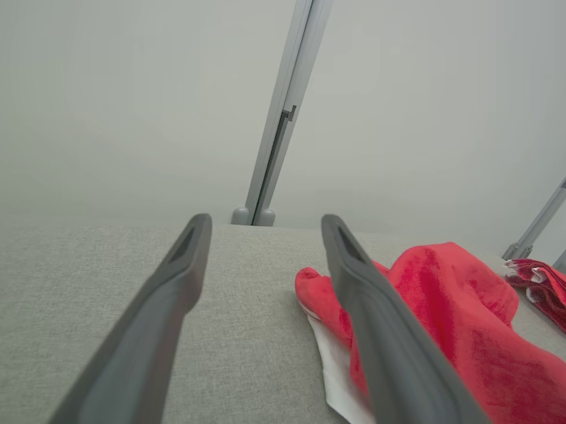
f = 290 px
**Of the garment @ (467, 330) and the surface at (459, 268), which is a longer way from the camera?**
The surface at (459, 268)

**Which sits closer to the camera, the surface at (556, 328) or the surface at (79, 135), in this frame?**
The surface at (556, 328)

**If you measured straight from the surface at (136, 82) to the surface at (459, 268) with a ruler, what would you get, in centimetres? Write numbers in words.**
Fifty-six centimetres

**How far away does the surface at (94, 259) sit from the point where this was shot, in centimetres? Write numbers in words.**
Twenty-eight centimetres

